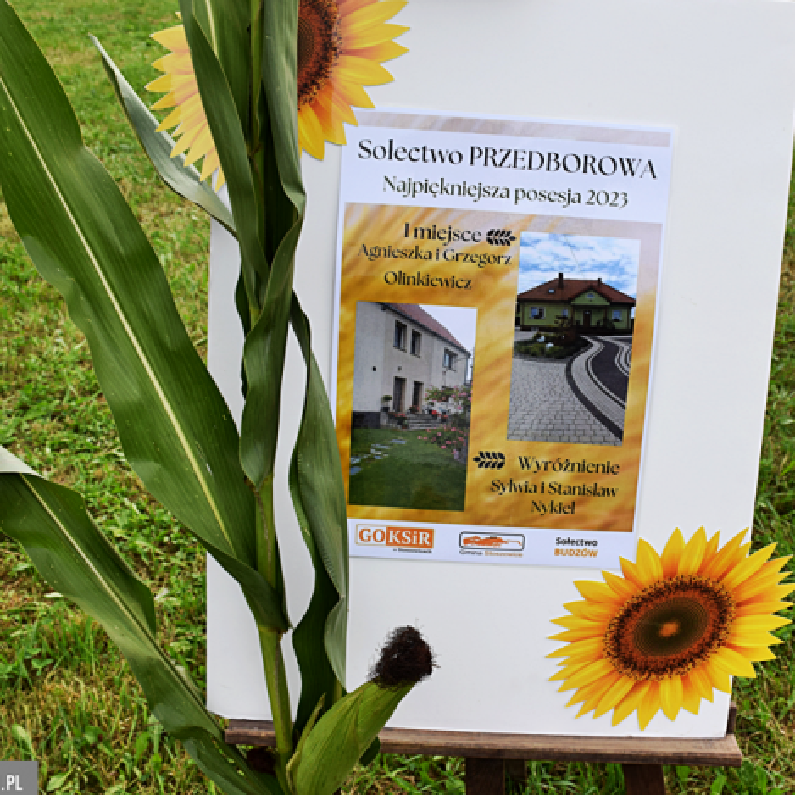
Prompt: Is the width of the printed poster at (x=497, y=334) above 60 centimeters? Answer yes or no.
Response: no

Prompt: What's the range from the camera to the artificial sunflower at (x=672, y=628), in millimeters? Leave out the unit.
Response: 1162

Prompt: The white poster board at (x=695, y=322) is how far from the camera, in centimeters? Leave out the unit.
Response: 110.8

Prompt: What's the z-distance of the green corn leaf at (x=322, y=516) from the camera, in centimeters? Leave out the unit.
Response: 99.3

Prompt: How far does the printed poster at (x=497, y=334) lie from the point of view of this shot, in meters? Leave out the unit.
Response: 1.102

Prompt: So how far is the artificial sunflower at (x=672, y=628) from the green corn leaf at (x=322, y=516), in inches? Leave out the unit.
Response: 15.1

